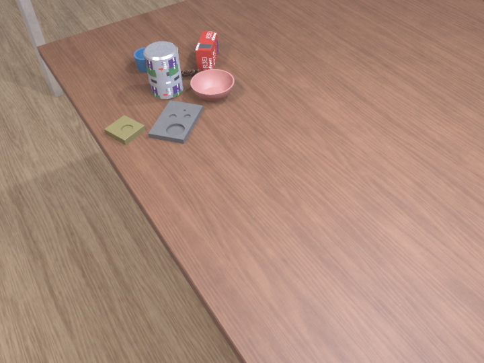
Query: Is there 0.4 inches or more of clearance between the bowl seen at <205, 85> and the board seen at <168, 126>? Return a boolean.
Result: true
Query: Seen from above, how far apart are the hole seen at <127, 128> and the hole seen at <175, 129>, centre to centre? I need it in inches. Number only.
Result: 4.0
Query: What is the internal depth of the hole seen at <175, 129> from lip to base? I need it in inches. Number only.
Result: 0.3
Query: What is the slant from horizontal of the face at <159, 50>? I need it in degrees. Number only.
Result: 0
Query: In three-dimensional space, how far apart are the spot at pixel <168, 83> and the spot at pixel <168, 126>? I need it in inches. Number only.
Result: 4.5
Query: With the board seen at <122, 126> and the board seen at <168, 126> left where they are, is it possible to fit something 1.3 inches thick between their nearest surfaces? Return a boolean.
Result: false
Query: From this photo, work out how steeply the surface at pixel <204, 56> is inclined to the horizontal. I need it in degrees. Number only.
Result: 90
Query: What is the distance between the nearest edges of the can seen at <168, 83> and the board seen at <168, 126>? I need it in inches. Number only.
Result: 0.6
